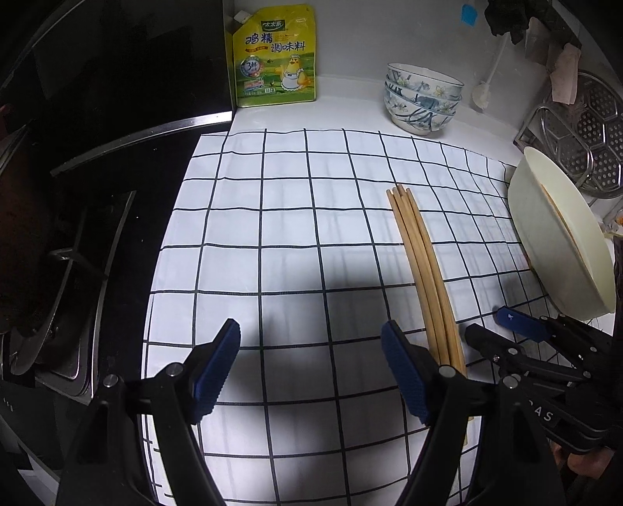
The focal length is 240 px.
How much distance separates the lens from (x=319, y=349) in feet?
0.505

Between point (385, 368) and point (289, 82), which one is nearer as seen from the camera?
point (385, 368)

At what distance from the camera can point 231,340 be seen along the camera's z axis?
10.1cm

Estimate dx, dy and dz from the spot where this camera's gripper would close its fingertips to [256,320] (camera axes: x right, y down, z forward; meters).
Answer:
(-0.038, 0.007, 0.028)

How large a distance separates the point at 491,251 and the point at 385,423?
0.207 m

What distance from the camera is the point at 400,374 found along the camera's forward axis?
8.6cm

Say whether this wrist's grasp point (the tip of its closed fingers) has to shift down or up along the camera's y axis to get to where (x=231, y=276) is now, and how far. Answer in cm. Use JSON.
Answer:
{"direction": "up", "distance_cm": 2.3}

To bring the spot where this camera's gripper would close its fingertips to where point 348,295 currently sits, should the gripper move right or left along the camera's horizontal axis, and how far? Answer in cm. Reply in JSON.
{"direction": "right", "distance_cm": 2.8}

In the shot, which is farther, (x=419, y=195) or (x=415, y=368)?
(x=419, y=195)

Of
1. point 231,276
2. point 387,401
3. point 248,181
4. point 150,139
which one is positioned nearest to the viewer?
point 387,401

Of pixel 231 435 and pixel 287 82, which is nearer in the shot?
pixel 231 435

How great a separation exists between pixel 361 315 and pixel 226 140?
0.761 feet

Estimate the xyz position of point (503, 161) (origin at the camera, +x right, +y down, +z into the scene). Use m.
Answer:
(0.379, -0.197, 0.324)

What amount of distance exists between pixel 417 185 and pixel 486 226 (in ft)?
0.324

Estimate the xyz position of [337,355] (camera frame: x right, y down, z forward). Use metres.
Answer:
(0.018, 0.064, 0.153)

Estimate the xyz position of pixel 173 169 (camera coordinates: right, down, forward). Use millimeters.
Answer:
(-162, -109, 232)

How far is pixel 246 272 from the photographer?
17.3cm

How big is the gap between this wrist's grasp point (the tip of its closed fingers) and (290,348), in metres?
0.035

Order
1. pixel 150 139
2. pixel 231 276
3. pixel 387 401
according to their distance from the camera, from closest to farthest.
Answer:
1. pixel 387 401
2. pixel 231 276
3. pixel 150 139

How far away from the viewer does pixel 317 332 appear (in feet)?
0.524

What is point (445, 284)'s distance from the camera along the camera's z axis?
185 mm

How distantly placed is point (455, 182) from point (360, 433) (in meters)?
0.293

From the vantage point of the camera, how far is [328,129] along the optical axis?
10.05 inches

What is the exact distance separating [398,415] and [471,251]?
6.82 inches

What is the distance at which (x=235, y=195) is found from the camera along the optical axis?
0.205m

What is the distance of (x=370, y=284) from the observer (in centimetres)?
18.0

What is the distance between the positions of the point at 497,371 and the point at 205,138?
15.26 inches
